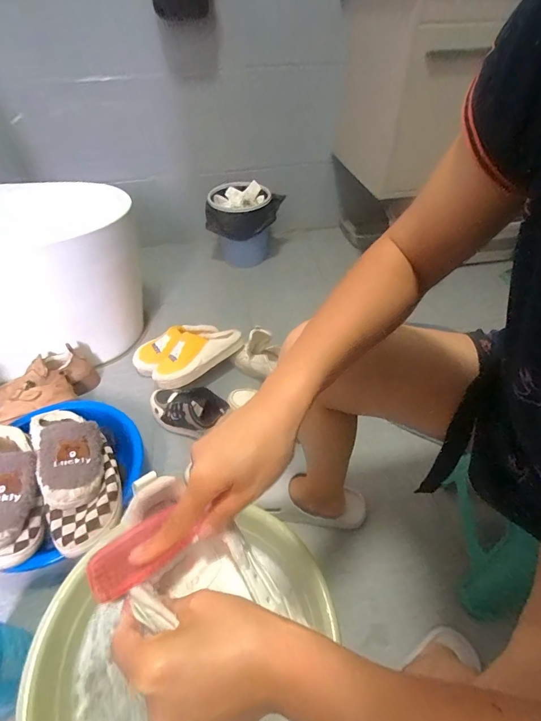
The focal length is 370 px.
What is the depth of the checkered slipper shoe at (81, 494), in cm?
68.6
